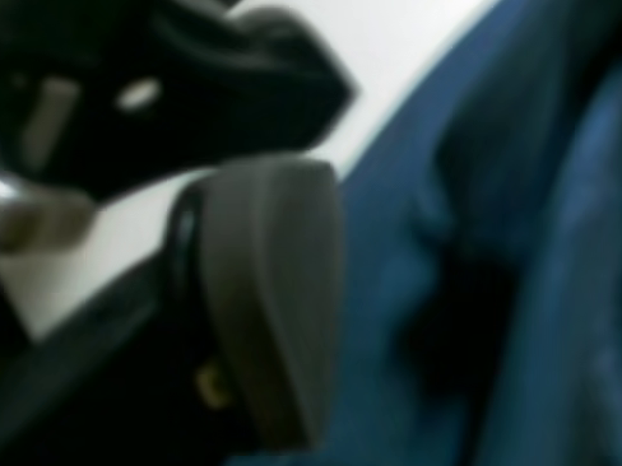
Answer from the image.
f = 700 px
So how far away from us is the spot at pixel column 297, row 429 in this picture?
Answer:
3.6 inches
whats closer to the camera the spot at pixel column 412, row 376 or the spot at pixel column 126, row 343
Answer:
The spot at pixel column 126, row 343
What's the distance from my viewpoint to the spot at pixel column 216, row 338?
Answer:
3.4 inches
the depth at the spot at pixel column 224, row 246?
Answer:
3.3 inches
